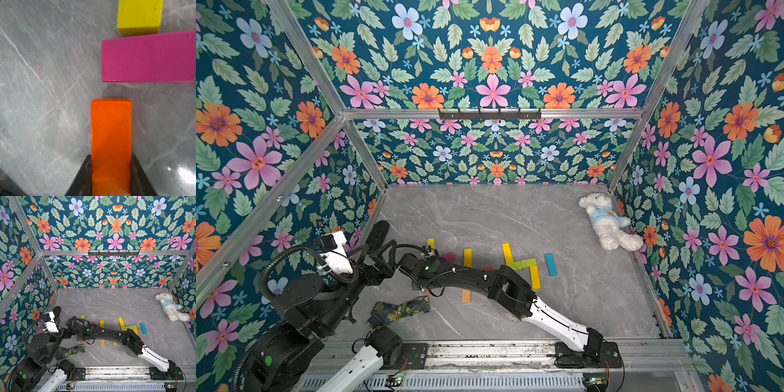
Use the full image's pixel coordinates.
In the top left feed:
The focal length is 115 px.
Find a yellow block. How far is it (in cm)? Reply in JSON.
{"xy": [139, 13], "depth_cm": 7.0}
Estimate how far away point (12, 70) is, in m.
0.118
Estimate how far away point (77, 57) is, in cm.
9.8
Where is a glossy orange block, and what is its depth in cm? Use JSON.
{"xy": [110, 130], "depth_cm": 7.9}
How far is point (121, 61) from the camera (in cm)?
7.4
